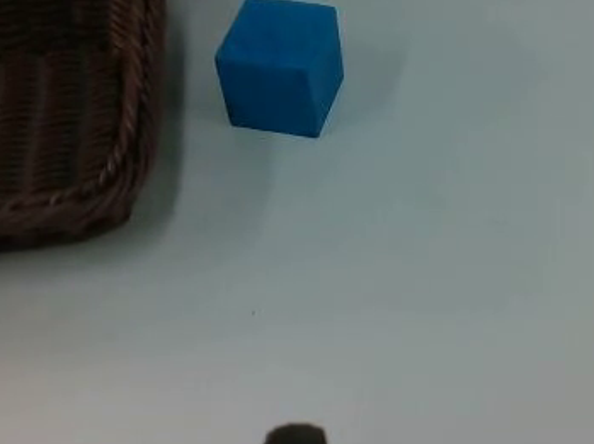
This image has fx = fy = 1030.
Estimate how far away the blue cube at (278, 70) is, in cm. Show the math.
Actual size ≈ 6.8 cm
Endpoints: (270, 132), (288, 0)
Size in pixels = √((288 - 270)² + (132 - 0)²) = 133 px
Distance from the camera = focal length × actual size / size in pixels = 1030 × 6.8 / 133 = 52.7 cm
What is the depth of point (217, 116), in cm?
55.5
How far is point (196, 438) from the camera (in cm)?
43.2
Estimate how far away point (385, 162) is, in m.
0.53
